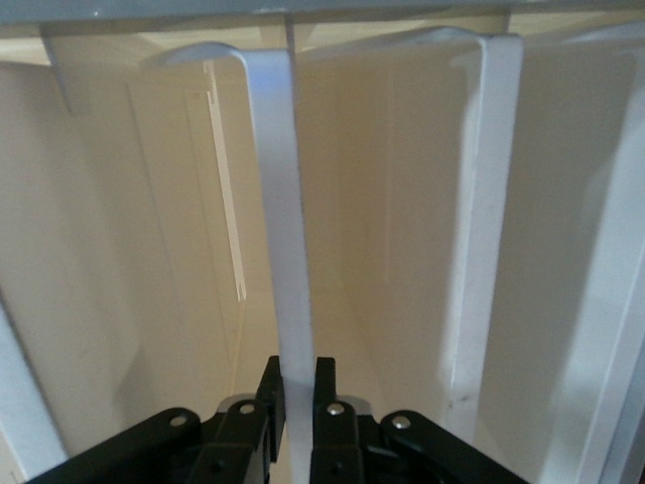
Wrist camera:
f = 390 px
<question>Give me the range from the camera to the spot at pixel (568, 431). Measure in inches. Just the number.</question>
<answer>7.7</answer>
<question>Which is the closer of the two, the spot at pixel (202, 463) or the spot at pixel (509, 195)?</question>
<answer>spot at pixel (202, 463)</answer>
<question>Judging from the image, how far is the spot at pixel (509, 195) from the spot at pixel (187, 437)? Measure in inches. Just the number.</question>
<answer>8.0</answer>
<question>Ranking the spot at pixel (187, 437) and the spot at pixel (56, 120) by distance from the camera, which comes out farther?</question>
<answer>spot at pixel (56, 120)</answer>
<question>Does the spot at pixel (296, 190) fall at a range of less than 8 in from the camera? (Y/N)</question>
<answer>Y.</answer>
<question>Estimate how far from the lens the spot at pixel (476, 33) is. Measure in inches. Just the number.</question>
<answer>4.3</answer>
